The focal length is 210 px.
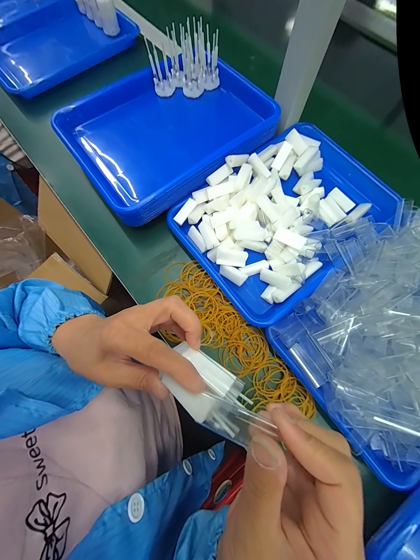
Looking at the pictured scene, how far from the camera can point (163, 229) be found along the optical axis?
1.224 feet

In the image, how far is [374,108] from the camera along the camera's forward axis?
0.94m

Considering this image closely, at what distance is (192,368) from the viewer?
0.15 m

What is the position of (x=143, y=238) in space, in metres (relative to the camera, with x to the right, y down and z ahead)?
(-0.118, -0.074, 0.369)

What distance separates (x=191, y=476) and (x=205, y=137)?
67.1cm

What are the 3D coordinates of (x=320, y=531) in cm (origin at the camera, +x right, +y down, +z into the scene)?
(5.6, 12.7, 10.5)

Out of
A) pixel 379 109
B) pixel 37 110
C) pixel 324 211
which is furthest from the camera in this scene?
pixel 379 109

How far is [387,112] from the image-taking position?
0.92 m

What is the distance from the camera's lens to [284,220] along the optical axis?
328 millimetres

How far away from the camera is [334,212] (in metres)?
0.36

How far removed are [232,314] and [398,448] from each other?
0.25m

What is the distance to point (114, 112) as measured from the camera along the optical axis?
1.291ft

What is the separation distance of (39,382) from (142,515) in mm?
166

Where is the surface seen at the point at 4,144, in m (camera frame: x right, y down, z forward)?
(-0.718, -0.472, 0.724)

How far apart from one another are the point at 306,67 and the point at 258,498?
49.3 cm

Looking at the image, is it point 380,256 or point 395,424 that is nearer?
point 395,424

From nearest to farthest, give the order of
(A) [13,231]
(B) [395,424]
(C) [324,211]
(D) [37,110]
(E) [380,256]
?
(B) [395,424] → (E) [380,256] → (C) [324,211] → (D) [37,110] → (A) [13,231]

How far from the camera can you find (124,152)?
474 mm

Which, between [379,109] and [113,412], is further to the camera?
[379,109]

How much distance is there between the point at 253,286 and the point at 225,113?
15.70 inches

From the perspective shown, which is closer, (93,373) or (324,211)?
(93,373)

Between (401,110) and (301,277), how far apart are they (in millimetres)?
1139

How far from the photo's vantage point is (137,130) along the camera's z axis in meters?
0.45
